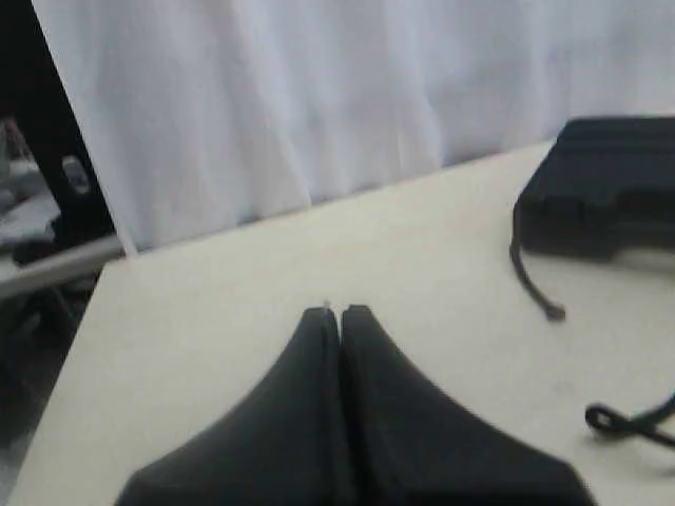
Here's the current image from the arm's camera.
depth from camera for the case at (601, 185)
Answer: about 44.6 cm
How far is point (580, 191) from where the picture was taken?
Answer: about 44.6 cm
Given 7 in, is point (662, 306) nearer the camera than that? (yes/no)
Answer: no
